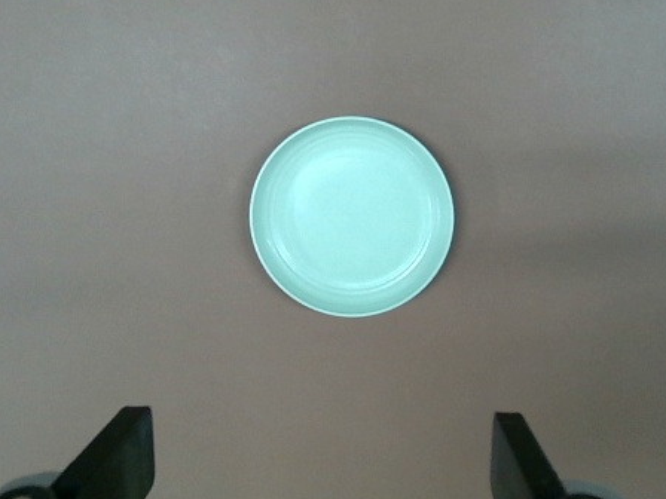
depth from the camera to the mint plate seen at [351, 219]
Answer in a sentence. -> The mint plate seen at [351, 219] sits about 58.5 cm away.
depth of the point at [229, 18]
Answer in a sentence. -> The point at [229, 18] sits about 55.1 cm away.
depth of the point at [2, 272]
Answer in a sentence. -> The point at [2, 272] sits about 62.8 cm away.
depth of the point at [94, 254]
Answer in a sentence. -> The point at [94, 254] sits about 61.7 cm away.
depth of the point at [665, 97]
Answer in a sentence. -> The point at [665, 97] sits about 54.0 cm away.
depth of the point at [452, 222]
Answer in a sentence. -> The point at [452, 222] sits about 56.4 cm away.
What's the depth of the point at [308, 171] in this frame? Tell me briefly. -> Roughly 57.7 cm.
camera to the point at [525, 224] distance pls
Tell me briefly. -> Estimated at 57.8 cm.
